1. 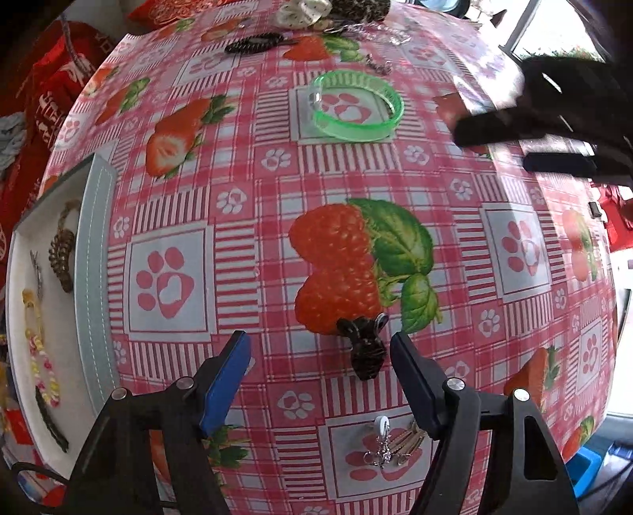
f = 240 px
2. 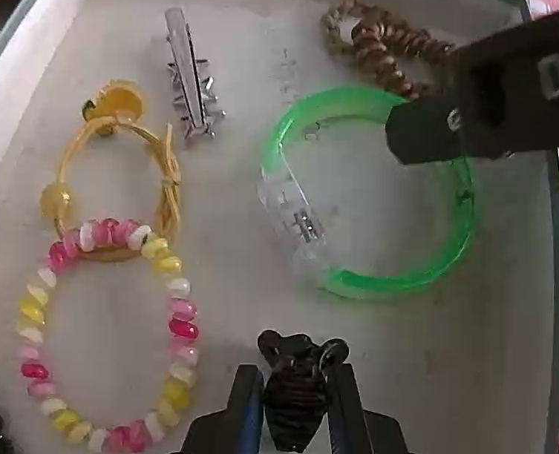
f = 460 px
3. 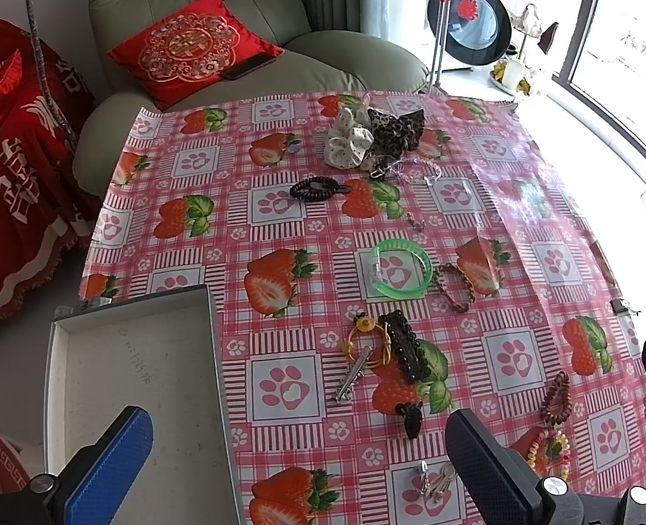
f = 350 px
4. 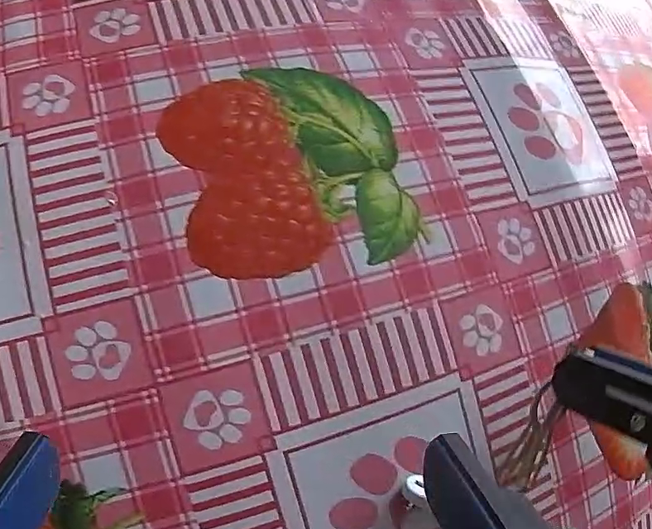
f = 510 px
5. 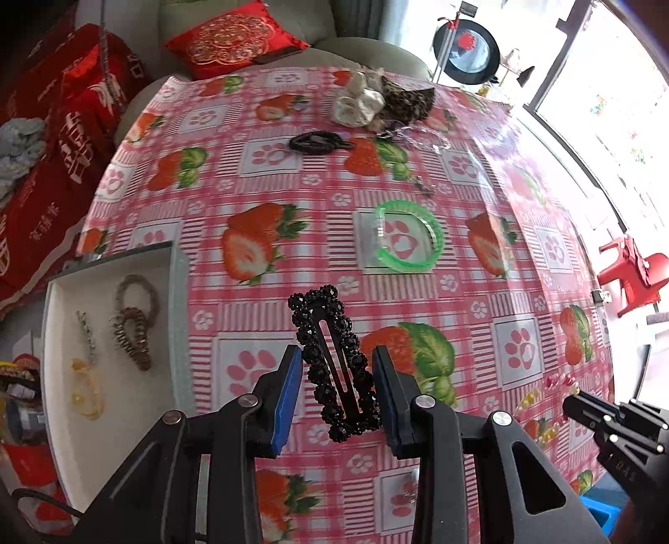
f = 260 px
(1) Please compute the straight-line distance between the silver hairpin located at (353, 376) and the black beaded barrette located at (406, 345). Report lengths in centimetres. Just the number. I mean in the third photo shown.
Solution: 6
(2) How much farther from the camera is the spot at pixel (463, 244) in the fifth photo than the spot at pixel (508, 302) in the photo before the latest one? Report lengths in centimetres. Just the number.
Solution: 6
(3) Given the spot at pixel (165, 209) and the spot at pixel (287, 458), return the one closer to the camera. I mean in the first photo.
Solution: spot at pixel (287, 458)
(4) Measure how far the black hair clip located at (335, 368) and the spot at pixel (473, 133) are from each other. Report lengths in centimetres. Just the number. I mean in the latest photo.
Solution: 44
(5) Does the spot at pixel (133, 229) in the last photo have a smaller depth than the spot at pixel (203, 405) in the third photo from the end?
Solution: yes
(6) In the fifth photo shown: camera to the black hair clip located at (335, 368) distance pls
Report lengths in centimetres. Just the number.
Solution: 12
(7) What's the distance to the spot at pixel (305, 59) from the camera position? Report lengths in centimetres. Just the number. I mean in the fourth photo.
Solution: 19
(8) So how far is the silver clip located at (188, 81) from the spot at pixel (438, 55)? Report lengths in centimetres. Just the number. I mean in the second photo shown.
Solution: 10
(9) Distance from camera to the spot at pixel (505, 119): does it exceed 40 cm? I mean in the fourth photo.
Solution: no
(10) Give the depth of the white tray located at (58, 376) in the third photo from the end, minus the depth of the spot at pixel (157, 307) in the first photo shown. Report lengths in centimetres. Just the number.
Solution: 17
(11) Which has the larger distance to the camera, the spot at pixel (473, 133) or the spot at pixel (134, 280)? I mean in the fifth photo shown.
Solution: spot at pixel (473, 133)
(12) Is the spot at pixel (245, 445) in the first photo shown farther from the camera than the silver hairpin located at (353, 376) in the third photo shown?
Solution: no
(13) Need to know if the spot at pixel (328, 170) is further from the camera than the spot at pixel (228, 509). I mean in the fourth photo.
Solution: yes
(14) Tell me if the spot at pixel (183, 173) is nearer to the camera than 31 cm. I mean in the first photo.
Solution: yes
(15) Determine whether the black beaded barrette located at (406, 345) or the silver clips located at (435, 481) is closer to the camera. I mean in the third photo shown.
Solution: silver clips
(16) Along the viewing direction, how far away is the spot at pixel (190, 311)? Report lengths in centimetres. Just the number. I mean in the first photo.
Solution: 13
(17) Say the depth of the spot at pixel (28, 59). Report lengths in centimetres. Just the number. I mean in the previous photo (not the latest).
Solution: 16
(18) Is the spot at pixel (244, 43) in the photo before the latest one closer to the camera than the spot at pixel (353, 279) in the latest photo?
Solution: yes
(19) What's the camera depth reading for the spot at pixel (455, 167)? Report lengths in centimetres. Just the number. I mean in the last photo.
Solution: 30
